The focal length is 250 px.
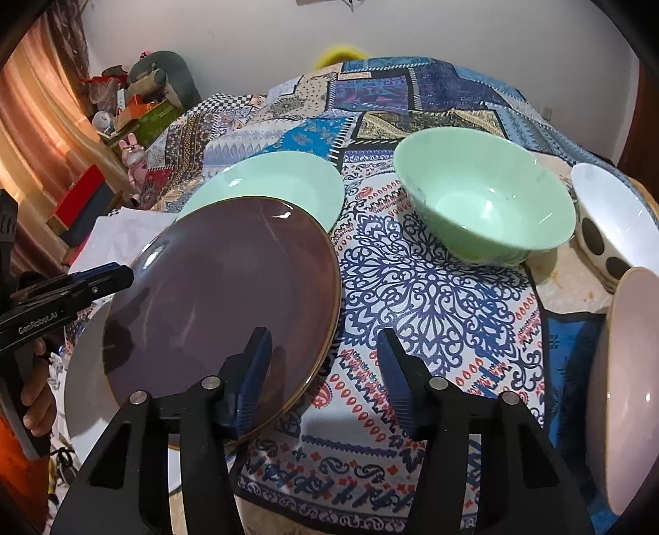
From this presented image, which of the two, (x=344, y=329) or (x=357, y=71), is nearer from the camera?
(x=344, y=329)

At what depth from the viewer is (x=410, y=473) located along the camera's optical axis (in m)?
0.09

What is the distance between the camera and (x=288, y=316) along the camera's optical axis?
0.467 ft

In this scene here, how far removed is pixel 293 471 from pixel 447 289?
0.437 feet

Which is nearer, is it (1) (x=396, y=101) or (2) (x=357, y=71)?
(1) (x=396, y=101)

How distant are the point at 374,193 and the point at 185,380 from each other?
201 mm

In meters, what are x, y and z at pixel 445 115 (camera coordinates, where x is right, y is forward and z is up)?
(0.208, 0.334, 0.267)

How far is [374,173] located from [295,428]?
0.722 feet

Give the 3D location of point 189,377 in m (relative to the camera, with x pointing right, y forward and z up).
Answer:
(-0.085, 0.136, -0.066)

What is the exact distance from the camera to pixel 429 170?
0.18 meters

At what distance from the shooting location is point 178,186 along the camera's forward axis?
621 millimetres

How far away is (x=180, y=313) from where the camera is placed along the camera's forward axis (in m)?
0.17

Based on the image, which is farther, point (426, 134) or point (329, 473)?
point (426, 134)

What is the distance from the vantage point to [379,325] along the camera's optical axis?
0.443 feet

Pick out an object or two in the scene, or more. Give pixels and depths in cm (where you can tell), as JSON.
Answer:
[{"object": "white plate", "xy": [82, 371]}, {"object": "patchwork cloth", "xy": [433, 288], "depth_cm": 13.8}, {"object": "white dotted bowl", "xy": [618, 222]}, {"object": "pink plate", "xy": [626, 371]}, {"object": "mint green plate", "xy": [284, 181], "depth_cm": 26.1}, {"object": "dark purple plate", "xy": [223, 296], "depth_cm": 16.5}]

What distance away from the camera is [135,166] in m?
0.68

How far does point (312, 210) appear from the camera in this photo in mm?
221

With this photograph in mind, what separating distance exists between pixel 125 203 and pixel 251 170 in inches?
33.51
